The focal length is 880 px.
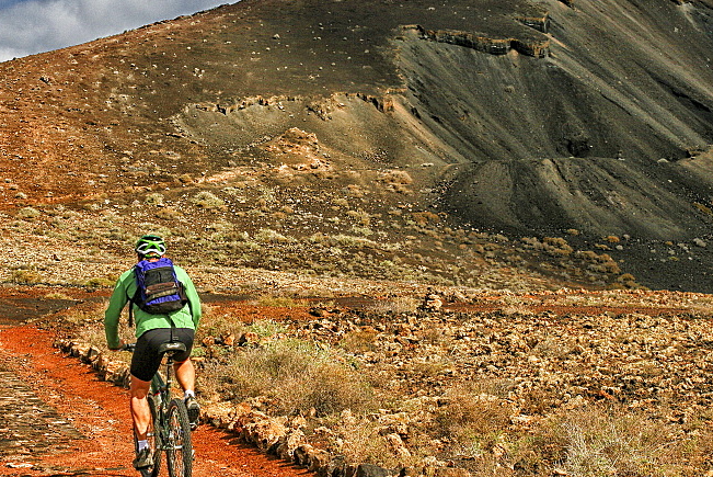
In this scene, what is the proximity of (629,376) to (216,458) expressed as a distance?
270 inches

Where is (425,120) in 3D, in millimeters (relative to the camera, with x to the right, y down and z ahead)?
(4431, -7609, 56795)

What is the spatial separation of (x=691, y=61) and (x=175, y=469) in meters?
73.9

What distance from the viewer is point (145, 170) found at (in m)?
45.8

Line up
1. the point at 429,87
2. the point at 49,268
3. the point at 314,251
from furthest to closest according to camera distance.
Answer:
the point at 429,87
the point at 314,251
the point at 49,268

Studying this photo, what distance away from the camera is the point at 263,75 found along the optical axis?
5742cm

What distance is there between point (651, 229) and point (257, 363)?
1403 inches

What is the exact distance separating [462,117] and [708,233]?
61.3 ft

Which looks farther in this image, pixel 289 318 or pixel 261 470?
pixel 289 318

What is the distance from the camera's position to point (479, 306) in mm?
25600

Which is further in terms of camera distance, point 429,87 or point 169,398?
point 429,87

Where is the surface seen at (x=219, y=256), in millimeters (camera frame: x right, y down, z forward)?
(-5515, 702, 35555)

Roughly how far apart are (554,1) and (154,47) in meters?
33.2

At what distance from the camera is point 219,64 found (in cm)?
5828

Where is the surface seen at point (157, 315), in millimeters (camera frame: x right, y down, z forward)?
(-1540, 591, 6821)

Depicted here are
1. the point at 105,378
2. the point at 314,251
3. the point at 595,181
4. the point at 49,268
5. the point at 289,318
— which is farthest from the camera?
the point at 595,181

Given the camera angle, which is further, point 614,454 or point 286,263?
point 286,263

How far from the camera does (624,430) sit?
29.2ft

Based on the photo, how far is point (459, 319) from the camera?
21.5 metres

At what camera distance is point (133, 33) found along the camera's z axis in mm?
66374

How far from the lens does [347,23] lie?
6642cm

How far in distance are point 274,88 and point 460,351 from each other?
1651 inches

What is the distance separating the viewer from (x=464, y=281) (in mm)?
36995
